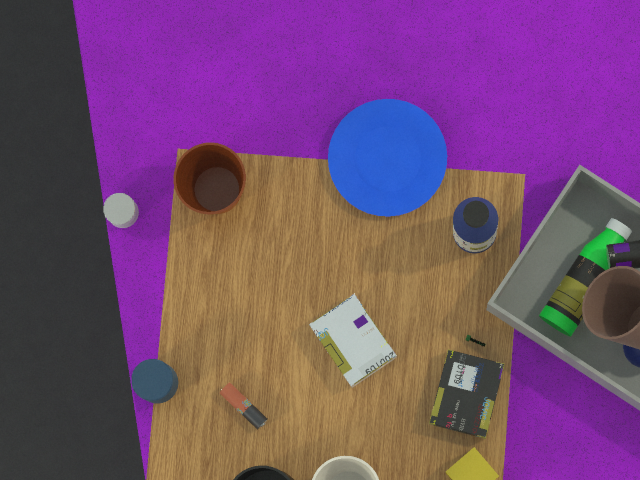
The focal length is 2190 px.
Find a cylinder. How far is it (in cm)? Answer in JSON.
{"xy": [121, 210], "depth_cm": 268.9}
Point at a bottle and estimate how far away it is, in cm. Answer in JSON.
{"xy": [475, 225], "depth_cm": 254.0}
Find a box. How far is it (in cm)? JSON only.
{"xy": [353, 340], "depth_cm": 265.4}
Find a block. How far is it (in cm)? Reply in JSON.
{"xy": [472, 468], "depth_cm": 260.8}
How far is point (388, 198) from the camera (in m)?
2.695
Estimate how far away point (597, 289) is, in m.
2.578
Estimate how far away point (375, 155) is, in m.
2.709
